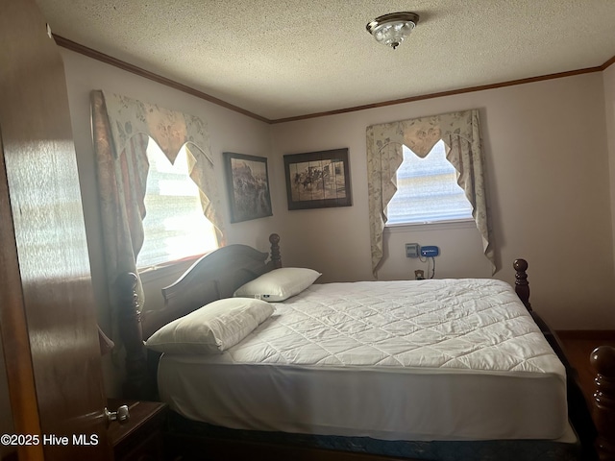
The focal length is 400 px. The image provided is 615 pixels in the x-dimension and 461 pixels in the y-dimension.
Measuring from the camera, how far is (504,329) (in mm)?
2008

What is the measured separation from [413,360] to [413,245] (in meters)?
2.29

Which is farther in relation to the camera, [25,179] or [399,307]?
[399,307]

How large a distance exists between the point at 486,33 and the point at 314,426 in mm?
2315

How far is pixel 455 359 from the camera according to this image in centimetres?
172

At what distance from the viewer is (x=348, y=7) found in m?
1.91

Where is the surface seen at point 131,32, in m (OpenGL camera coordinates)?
(-0.86, 0.97, -1.96)

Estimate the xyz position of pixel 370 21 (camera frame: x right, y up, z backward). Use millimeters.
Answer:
(325, 1078, -2080)

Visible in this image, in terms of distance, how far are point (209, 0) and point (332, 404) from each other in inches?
71.9

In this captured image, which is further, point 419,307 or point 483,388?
point 419,307

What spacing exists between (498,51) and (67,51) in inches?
101

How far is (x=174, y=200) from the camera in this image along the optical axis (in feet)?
8.83

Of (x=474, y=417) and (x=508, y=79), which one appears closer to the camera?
(x=474, y=417)

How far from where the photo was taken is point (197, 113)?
9.90 ft

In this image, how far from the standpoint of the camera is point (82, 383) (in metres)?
0.86

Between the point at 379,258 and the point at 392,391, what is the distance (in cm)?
237

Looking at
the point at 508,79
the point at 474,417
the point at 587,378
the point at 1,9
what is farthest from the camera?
the point at 508,79

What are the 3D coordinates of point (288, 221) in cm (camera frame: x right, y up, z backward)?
(-20, 10, -434)

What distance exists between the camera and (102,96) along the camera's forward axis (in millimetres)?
2119

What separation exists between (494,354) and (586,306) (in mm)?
2494

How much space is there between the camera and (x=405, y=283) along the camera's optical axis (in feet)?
10.6

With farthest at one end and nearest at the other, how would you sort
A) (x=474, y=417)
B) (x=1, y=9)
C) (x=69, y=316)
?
(x=474, y=417) → (x=69, y=316) → (x=1, y=9)

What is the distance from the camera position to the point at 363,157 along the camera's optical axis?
13.2 ft
